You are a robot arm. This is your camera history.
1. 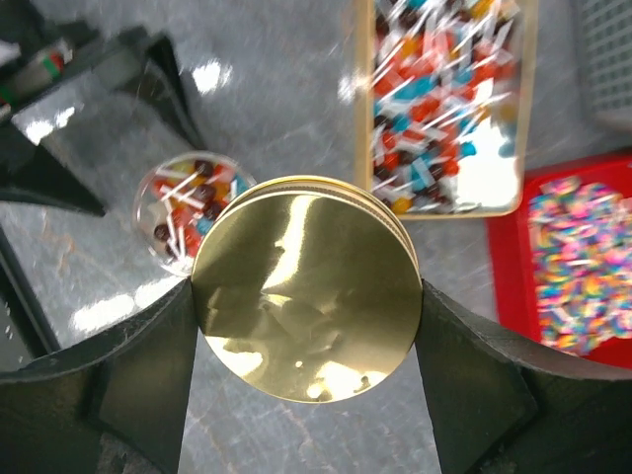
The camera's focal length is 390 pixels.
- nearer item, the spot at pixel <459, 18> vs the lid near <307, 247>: lid near <307, 247>
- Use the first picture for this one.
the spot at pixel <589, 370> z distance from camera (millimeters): 67
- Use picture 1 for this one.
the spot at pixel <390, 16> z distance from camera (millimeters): 295
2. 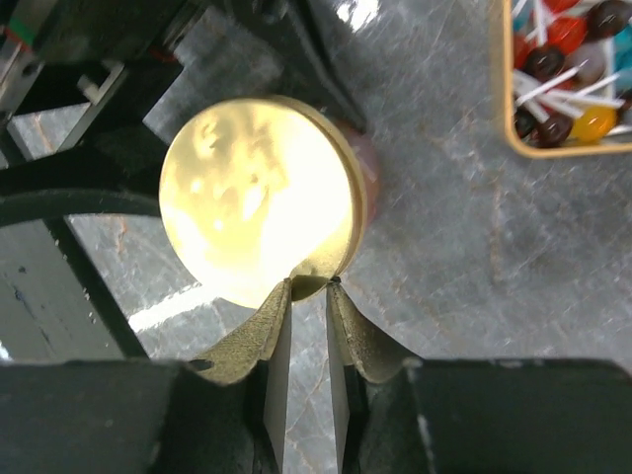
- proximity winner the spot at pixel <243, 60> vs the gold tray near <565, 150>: gold tray near <565, 150>
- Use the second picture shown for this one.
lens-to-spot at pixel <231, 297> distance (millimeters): 162
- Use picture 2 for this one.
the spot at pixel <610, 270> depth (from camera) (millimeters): 179
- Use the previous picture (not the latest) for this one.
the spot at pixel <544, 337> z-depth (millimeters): 333
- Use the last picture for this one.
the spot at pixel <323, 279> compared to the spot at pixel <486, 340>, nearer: spot at pixel <323, 279>
